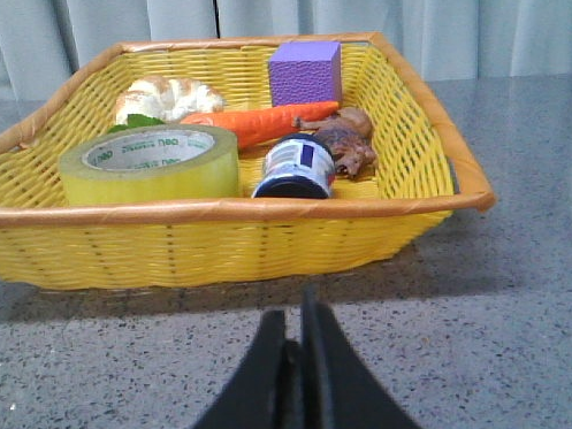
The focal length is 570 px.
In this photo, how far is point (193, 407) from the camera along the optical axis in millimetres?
233

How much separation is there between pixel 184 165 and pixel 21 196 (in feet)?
0.375

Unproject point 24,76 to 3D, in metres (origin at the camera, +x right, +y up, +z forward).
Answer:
(-0.343, 0.181, 0.745)

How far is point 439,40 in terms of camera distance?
0.701 metres

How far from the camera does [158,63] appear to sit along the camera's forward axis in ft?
1.916

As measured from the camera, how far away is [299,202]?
0.845 ft

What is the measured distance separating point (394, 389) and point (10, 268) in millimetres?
197

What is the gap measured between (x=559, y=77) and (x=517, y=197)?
0.389 metres

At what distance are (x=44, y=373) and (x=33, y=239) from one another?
6.1 cm

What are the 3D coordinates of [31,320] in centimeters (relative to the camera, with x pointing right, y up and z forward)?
(-13.1, -5.4, 29.6)

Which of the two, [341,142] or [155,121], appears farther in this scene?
[155,121]

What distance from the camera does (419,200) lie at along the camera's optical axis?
259 millimetres

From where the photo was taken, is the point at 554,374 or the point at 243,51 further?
the point at 243,51

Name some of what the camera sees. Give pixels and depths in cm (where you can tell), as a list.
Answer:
- yellow basket [199,240]: 27.2 cm
- purple block [305,74]: 50.6 cm
- carrot [258,121]: 46.7 cm
- tape [152,162]
- small dark jar [296,168]: 32.2 cm

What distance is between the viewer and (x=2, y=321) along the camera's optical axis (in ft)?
0.974

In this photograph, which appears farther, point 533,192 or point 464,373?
point 533,192

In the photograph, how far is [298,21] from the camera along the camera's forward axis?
70.3 centimetres

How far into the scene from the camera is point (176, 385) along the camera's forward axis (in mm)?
245
